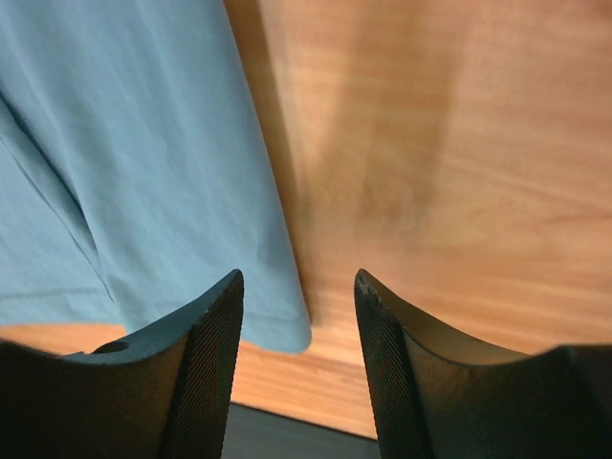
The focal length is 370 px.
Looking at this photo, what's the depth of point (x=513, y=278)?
About 15.6 cm
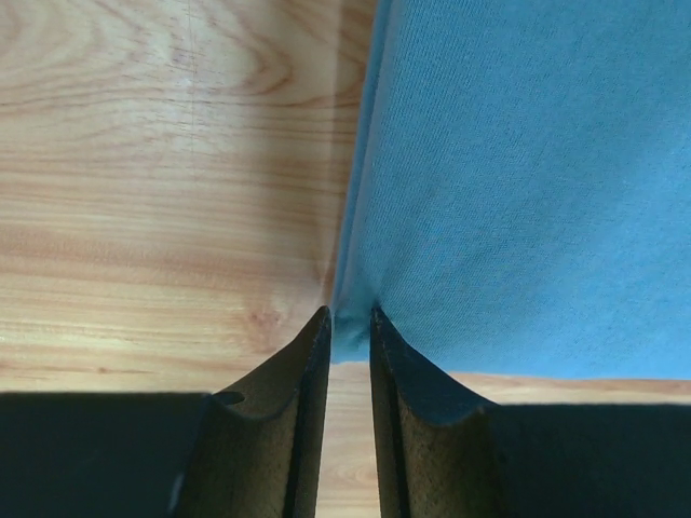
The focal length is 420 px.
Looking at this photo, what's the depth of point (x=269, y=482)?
About 5.5 cm
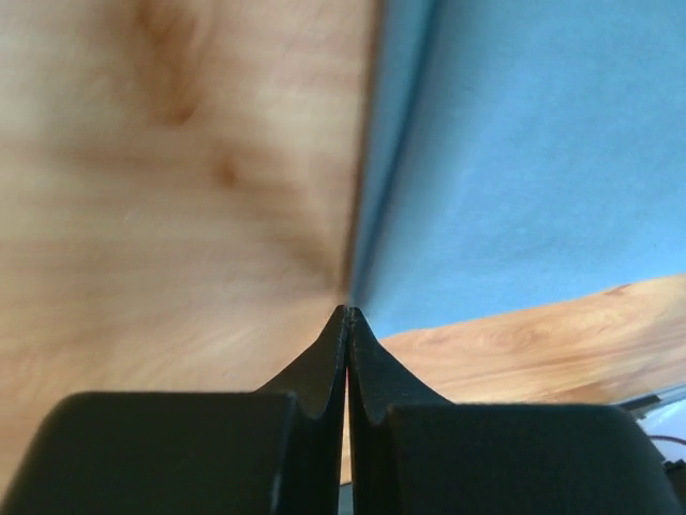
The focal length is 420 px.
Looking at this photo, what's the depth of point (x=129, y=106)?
About 8.9 cm
